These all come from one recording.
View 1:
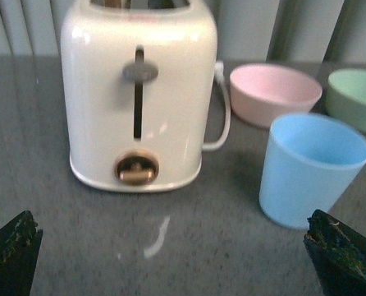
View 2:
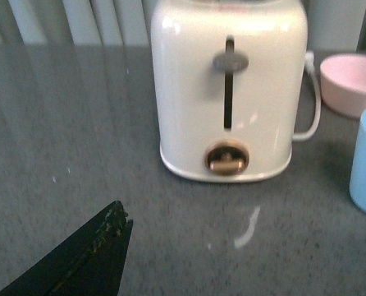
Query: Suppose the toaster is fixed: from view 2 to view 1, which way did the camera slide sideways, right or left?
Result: right
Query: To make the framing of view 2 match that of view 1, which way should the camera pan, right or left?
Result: right
